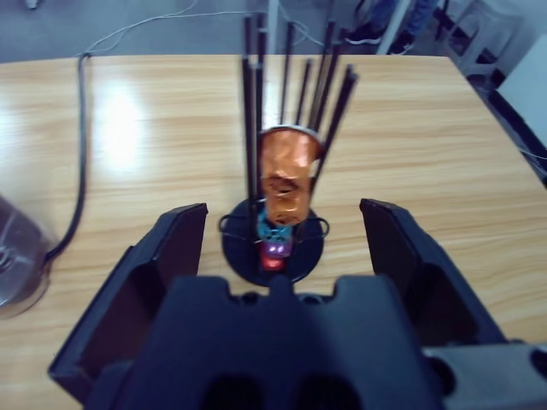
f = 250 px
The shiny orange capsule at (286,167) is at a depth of 11.7 cm.
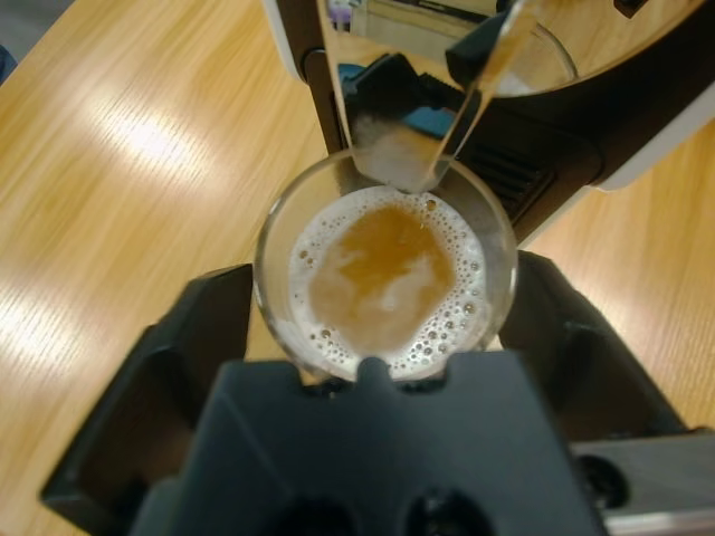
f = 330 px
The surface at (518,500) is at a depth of 3.9 cm.
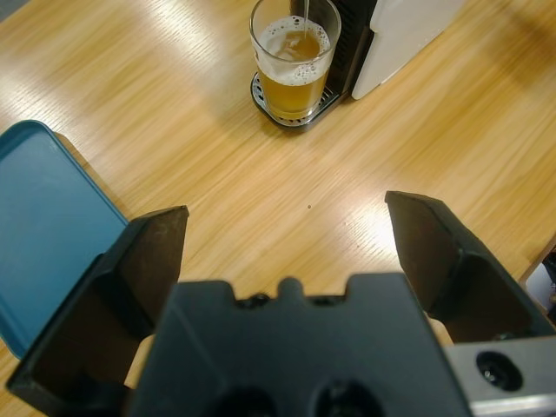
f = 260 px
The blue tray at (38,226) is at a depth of 28.0 cm.
